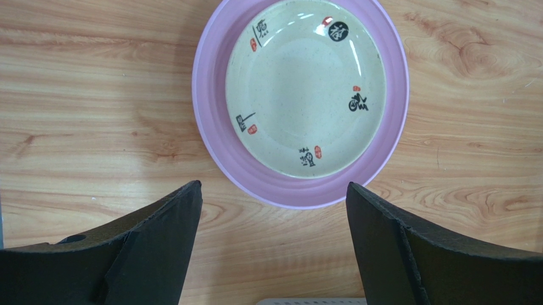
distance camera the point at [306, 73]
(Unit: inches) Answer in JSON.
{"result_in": 9.6}
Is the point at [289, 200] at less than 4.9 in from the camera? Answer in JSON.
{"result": false}
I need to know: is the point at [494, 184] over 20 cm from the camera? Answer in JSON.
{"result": true}
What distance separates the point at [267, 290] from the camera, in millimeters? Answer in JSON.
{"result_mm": 275}
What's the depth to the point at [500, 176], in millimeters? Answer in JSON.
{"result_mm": 369}
